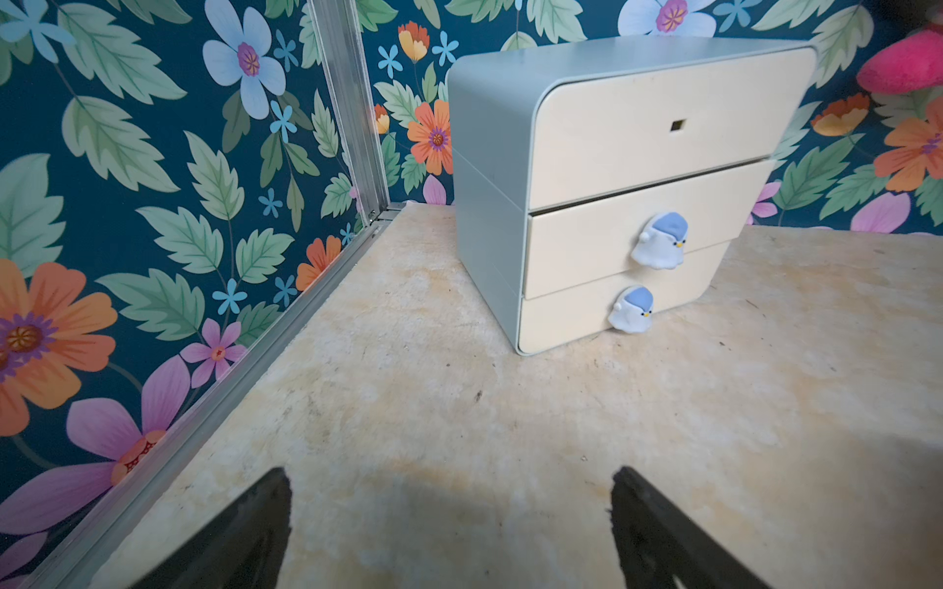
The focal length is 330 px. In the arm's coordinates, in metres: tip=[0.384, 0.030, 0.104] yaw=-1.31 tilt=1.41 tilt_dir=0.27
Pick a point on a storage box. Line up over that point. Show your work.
Storage box: at (604, 133)
Going straight down, the gripper lands at: (470, 587)
Error right in the image ≈ 0.073 m
Error up in the image ≈ 0.123 m
Image right, in the arm's axes = (cos(yaw), sin(yaw)) = (cos(-1.31), sin(-1.31)) = (0.258, -0.966)
Image up, in the arm's axes = (-sin(yaw), cos(yaw)) = (0.966, 0.258)
Move = error right · image right + error up · image up = 0.073 · (0.258, -0.966) + 0.123 · (0.966, 0.258) = (0.138, -0.039) m
New position = tip + move = (0.384, 0.030) + (0.138, -0.039) = (0.522, -0.009) m
Distance to move = √(0.138² + (-0.039)²) = 0.143 m
Already lined up (within 0.02 m)? 0.143 ≥ 0.02, so no
